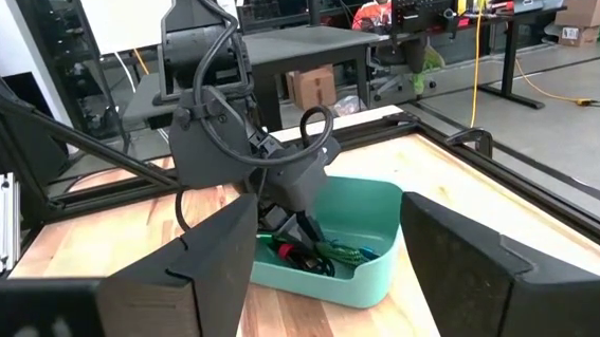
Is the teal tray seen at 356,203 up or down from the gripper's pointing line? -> down
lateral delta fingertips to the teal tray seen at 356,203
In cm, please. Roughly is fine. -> 6 cm to the right
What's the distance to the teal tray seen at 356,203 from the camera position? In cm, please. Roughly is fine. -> 45 cm
